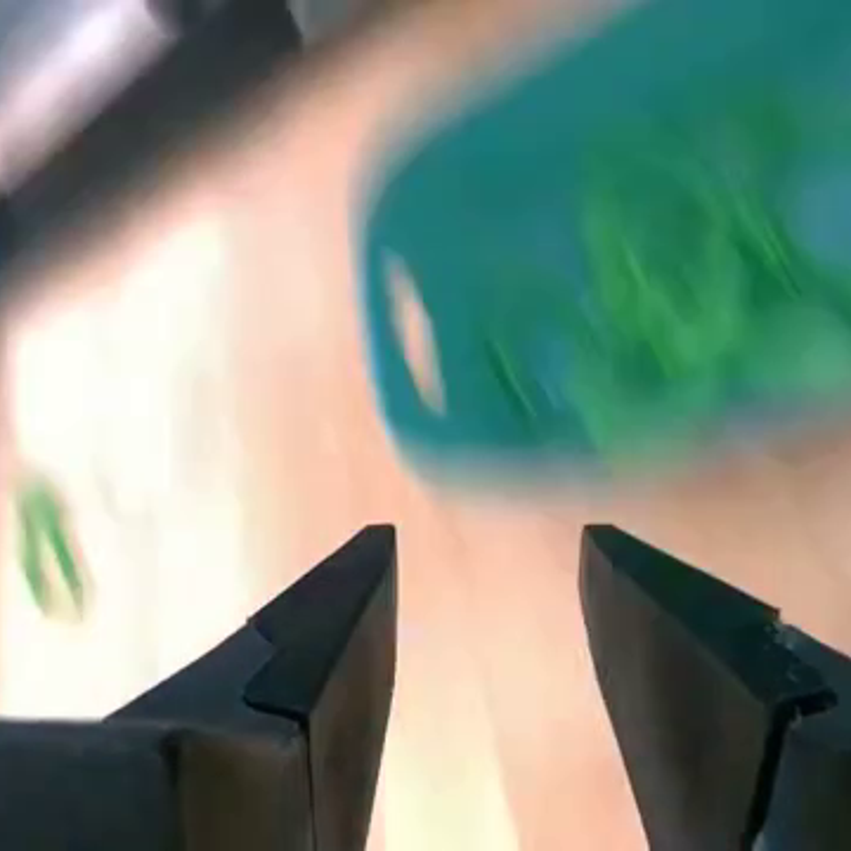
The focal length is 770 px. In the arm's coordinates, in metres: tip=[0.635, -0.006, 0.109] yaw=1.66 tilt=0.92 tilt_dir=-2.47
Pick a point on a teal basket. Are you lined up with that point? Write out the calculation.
Teal basket: pixel (757, 209)
Going straight down, the gripper lands at: (714, 635)
Error right in the image ~ 0.030 m
Error up in the image ~ 0.101 m
Image right, in the arm's axes = (cos(yaw), sin(yaw)) = (cos(1.66), sin(1.66)) = (-0.089, 0.996)
Image up, in the arm's axes = (-sin(yaw), cos(yaw)) = (-0.996, -0.089)
Move = error right * image right + error up * image up = 0.030 * (-0.089, 0.996) + 0.101 * (-0.996, -0.089) = (-0.103, 0.021) m
New position = tip + move = (0.635, -0.006) + (-0.103, 0.021) = (0.532, 0.015) m
Length of the move = sqrt((-0.103)**2 + 0.021**2) = 0.105 m
Lined up (within 0.02 m)? 0.105 >= 0.02, so no
